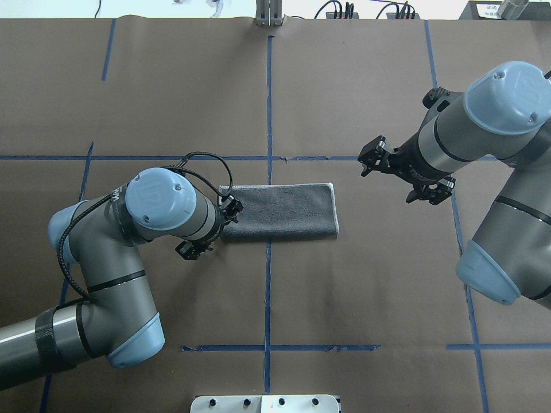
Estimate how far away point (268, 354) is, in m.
0.755
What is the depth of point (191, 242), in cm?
70.7
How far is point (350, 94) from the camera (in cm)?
96.3
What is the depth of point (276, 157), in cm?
89.7
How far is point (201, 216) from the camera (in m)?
0.564
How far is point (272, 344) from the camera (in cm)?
75.9
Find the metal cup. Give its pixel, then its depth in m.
(509, 10), 1.069 m
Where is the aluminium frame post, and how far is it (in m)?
(268, 12), 0.992 m
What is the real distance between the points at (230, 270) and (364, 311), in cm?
27.8
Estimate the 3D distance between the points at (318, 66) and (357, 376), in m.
0.703
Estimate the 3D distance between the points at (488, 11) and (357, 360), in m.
0.984
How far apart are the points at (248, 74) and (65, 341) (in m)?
0.713
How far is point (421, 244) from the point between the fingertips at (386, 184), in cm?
19.8
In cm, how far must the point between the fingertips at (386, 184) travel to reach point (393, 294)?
23.2
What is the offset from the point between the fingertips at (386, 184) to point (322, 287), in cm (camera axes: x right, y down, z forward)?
-10.4, 20.0, 8.6
